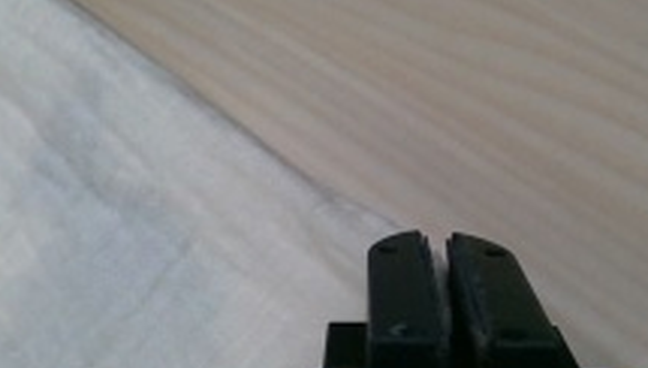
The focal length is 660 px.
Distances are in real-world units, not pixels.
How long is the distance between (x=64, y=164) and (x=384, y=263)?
0.376 ft

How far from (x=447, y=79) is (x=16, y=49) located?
0.126 m

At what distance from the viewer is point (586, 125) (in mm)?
171

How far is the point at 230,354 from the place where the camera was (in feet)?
0.474

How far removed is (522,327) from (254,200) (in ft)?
0.334

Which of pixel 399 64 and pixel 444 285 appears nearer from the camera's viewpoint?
pixel 444 285

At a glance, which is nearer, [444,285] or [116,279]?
[444,285]

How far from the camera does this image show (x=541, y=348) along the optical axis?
7.0cm

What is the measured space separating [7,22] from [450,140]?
13.8 cm

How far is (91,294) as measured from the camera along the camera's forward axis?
15.6 centimetres

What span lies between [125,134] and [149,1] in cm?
5.1

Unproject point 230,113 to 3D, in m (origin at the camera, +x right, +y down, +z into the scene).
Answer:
(-0.025, -0.019, 0.183)

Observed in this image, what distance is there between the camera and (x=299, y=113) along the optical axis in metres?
0.181

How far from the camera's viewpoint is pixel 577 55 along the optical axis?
0.185 metres

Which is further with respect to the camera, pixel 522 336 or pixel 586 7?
pixel 586 7

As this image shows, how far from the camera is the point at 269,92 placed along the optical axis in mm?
186

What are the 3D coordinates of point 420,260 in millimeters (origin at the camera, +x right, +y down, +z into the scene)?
(14, 11, 94)

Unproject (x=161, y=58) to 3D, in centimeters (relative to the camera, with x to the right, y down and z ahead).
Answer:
(-4.6, -3.6, 19.6)

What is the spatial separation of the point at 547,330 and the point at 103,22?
17.3cm

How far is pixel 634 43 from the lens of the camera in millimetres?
186

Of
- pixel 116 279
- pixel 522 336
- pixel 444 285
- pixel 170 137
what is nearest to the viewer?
pixel 522 336

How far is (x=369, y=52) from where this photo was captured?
191 millimetres

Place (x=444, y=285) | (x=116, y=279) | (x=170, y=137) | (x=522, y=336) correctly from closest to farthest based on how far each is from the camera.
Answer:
(x=522, y=336)
(x=444, y=285)
(x=116, y=279)
(x=170, y=137)
